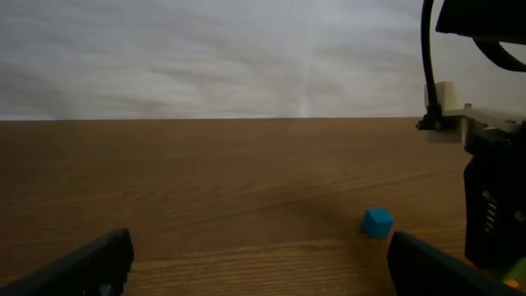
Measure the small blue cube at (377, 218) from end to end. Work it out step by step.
Physical span ≈ 3.8 cm
Edges: (377, 207), (377, 237)
Apparent span = 237 - 207 = 30 px
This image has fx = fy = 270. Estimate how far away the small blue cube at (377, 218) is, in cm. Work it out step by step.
Depth = focal length × physical span / apparent span = 270 × 3.8 / 30 = 34.2 cm
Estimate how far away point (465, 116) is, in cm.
20.9
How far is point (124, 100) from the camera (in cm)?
57.7
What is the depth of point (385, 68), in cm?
65.4
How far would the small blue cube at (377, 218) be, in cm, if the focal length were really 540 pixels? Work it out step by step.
Depth = focal length × physical span / apparent span = 540 × 3.8 / 30 = 68.4 cm
